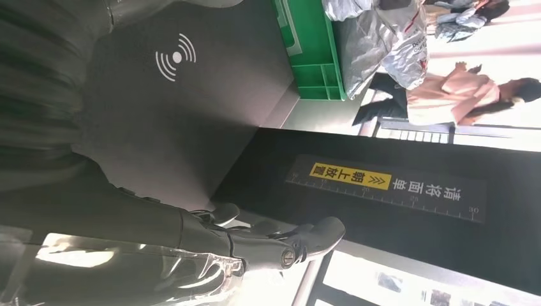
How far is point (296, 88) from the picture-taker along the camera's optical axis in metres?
0.512

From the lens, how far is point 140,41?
0.252 metres

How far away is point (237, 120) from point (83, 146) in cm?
19.3

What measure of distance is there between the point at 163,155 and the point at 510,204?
324 mm

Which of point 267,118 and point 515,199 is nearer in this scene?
point 515,199

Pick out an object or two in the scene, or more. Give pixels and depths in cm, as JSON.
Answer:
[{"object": "plate", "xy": [210, 121], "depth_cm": 33.7}]

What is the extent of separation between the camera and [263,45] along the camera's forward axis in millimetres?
414

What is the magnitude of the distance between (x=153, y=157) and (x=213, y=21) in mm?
176

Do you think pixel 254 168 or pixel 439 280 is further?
pixel 254 168

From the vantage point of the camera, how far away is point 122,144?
249 millimetres

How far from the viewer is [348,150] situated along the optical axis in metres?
0.332

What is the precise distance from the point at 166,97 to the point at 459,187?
0.301 metres

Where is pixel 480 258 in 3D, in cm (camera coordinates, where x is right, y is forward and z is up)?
(16.8, 21.6, -8.1)

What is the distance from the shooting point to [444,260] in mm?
224

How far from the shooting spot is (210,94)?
332 millimetres

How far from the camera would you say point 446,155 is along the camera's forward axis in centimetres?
28.4

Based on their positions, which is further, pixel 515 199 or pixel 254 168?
pixel 254 168

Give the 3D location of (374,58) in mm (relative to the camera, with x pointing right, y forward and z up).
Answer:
(158, 414, 149)
